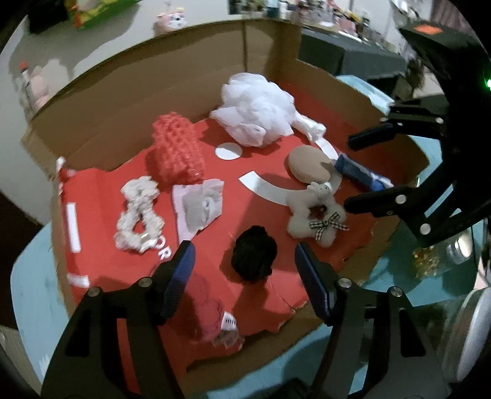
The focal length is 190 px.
I'd like to know the width of the black plush at (254, 249).
Answer:
3.1 cm
Estimate the camera's range to the black plush at (254, 249).
Answer:
13.0 cm
What's the z-distance of the cardboard box at (98, 122) from the camera?
Answer:
15.6 cm
